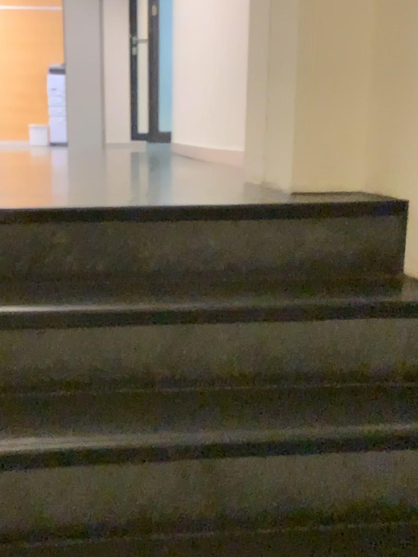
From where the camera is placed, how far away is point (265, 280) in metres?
1.71

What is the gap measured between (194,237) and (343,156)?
504 millimetres

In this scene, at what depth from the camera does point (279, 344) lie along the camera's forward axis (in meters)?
1.49

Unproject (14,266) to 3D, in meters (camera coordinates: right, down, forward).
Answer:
(-0.42, -0.03, 1.63)

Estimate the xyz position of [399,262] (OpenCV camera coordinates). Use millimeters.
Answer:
(436, -34, 1778)

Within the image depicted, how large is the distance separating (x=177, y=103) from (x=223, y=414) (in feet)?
10.0

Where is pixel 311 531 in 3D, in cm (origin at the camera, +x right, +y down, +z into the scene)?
(17, 43, 127)

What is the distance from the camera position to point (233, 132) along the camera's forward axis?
401 centimetres

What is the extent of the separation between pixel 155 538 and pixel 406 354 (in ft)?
2.12

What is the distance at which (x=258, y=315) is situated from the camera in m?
1.50

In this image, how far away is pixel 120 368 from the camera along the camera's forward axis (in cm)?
145

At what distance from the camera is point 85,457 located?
3.91ft

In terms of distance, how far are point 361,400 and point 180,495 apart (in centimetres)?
45

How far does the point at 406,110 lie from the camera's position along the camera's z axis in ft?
5.71

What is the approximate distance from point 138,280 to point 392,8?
33.8 inches

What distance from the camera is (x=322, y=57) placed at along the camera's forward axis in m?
2.00

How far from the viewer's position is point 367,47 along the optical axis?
1.92m
